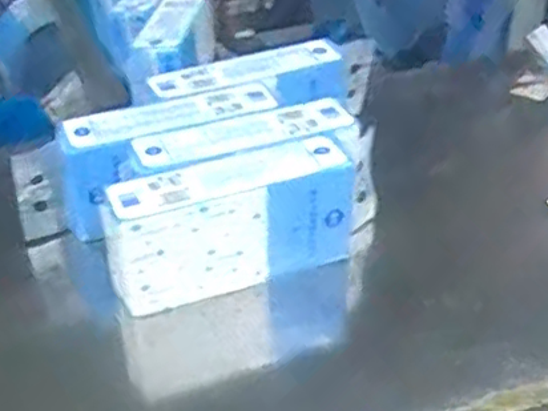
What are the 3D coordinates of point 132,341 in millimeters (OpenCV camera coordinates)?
(-186, 178, 979)

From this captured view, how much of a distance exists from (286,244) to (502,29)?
127.5 cm

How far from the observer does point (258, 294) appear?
3.305 ft

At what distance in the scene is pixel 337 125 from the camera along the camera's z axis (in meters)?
1.045

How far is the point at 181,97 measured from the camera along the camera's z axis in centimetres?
108.5

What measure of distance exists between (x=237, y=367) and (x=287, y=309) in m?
0.107

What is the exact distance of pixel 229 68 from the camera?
117.6 cm

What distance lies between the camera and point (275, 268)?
99.8 centimetres

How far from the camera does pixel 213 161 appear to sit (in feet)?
3.158

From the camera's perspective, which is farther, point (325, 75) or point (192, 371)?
point (325, 75)

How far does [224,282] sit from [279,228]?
0.102 m

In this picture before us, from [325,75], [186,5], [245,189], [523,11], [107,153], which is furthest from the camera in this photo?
[523,11]

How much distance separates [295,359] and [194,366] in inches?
6.01

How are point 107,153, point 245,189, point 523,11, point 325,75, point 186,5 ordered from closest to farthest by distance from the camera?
point 245,189
point 107,153
point 325,75
point 186,5
point 523,11

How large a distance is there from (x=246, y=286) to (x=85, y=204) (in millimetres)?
262

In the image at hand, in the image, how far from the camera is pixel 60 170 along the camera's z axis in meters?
1.009

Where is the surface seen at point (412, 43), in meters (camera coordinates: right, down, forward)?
(0.424, -0.496, 2.353)

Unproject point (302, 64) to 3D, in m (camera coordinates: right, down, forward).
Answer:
(0.043, -0.217, 1.174)

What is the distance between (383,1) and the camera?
8.132ft

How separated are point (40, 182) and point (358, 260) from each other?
1.561 ft

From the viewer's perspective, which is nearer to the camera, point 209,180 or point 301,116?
point 209,180

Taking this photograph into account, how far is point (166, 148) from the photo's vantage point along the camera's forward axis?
0.993 meters
